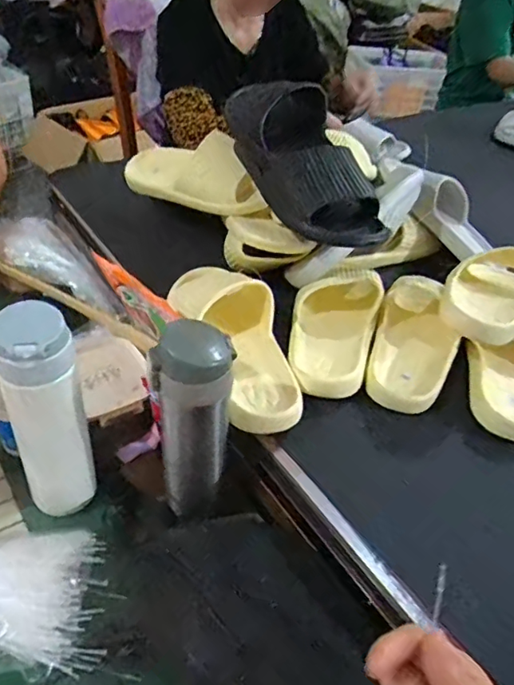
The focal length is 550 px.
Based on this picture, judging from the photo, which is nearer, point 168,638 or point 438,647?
point 438,647

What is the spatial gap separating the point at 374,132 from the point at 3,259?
766mm

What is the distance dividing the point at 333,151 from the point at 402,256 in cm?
22.6

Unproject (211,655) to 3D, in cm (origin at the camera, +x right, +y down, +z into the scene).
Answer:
(-3.8, 26.1, 45.9)

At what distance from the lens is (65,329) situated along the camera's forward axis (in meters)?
0.450

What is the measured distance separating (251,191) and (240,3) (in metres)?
0.821

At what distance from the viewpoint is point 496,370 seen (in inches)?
24.50

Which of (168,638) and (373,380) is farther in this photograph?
(373,380)

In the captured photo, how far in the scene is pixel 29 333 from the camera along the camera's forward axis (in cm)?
42.6

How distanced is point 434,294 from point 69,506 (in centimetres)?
47.2

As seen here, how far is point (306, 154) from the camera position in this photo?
24.90 inches

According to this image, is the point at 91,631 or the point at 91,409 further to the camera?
the point at 91,409

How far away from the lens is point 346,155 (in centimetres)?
64.3

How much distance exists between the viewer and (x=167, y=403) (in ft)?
1.535

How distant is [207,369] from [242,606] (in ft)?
0.698

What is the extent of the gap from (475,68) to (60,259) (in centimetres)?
173.1

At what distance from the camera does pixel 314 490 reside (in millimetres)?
501

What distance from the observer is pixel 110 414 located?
0.614m

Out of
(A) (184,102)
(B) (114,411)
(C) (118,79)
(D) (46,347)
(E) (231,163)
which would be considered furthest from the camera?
(C) (118,79)

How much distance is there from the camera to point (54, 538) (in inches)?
20.73

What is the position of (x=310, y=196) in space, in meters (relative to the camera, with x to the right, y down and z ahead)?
(0.060, -0.163, 0.617)

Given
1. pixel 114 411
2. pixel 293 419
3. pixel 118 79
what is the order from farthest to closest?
pixel 118 79 → pixel 114 411 → pixel 293 419

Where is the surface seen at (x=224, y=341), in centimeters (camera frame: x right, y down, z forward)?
(-2.7, -0.1, 46.1)
